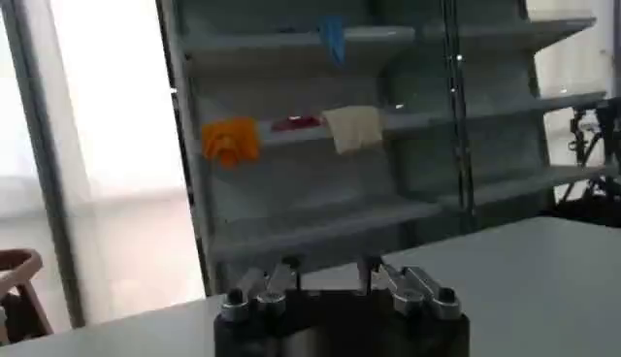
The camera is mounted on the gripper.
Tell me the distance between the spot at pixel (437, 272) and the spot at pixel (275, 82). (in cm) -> 119.7 centimeters
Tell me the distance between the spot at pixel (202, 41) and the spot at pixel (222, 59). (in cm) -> 12.4 centimeters
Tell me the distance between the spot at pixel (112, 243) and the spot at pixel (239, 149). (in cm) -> 95.0 centimeters
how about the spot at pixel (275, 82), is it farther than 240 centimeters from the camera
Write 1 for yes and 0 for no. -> 0
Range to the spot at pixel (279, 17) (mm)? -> 1486 millimeters
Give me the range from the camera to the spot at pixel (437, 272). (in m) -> 0.532 meters
